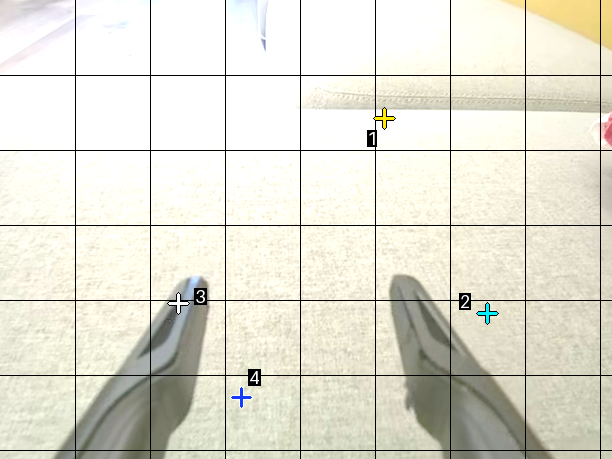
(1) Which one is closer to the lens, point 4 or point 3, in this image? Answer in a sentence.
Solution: Of point 3 and point 4, the one nearer the lens is point 3.
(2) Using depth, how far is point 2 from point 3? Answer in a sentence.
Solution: The actual distance between point 2 and point 3 is close to 0.138 metres.
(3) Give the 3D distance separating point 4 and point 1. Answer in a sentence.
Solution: Between point 4 and point 1, the distance is 0.270 metres.
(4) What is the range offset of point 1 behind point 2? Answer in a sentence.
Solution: Subtracting the depth of point 2 from that of point 1 gives 0.180 metres.
